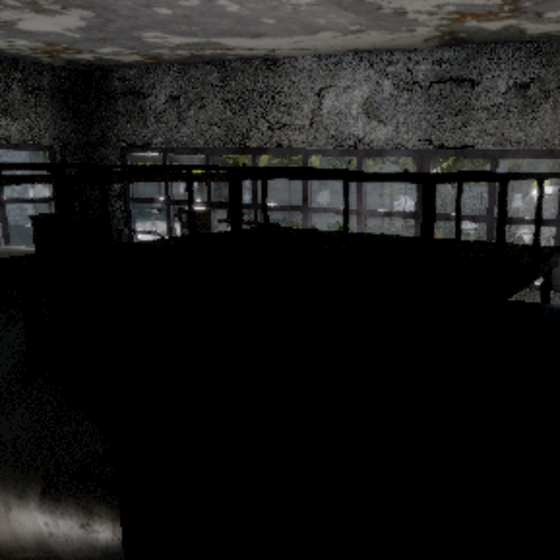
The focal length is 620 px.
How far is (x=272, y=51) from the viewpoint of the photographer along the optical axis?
41.3ft

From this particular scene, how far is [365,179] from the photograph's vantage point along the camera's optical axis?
9.92ft

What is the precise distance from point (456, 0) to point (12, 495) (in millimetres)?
7481

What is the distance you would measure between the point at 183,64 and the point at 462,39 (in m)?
6.76

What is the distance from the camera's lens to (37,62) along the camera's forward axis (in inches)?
616

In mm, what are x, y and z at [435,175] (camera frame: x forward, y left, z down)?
(2837, -742, -485)

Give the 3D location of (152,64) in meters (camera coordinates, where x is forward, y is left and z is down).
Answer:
(15.20, 2.68, -4.83)

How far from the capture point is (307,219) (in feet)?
44.3

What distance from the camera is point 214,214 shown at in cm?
1452

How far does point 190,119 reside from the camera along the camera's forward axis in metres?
14.9

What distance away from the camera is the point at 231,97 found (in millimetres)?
14125

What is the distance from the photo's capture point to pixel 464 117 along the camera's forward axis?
1108 centimetres

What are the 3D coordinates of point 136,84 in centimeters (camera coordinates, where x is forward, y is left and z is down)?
(1568, 311, -451)

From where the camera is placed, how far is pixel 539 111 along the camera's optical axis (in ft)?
33.7
